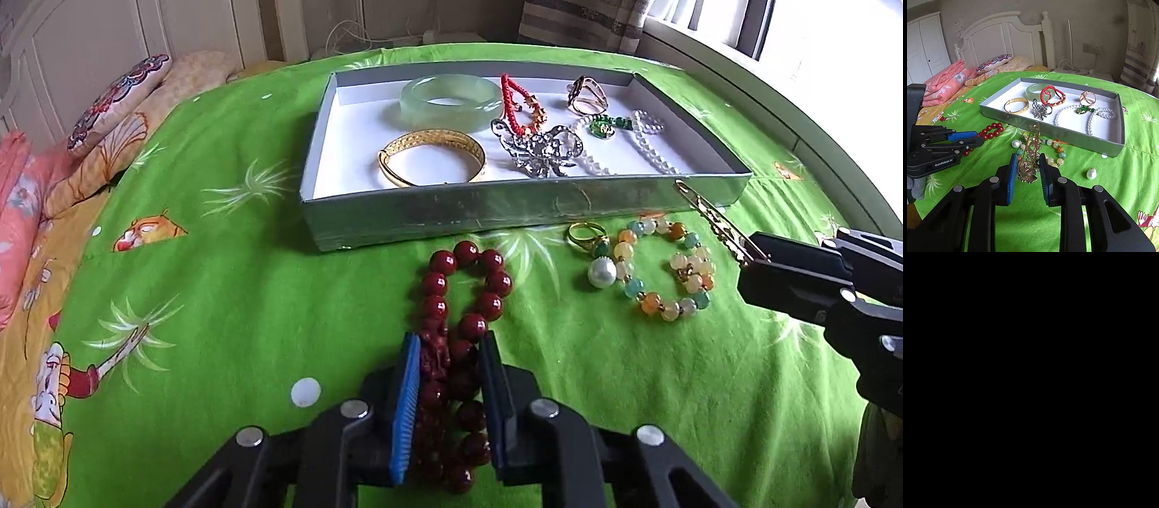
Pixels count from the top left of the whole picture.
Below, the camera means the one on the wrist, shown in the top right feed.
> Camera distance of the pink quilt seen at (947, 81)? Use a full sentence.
In this image, the depth of the pink quilt seen at (947, 81) is roughly 848 millimeters.
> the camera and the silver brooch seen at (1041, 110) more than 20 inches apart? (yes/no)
no
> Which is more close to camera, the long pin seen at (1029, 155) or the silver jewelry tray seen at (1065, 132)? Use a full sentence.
Depth-wise, of the long pin seen at (1029, 155) and the silver jewelry tray seen at (1065, 132), the nearer is the long pin.
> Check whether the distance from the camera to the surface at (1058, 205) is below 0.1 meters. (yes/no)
yes
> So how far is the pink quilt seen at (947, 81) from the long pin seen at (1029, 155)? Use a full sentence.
The pink quilt seen at (947, 81) and the long pin seen at (1029, 155) sit about 1158 millimeters from each other.
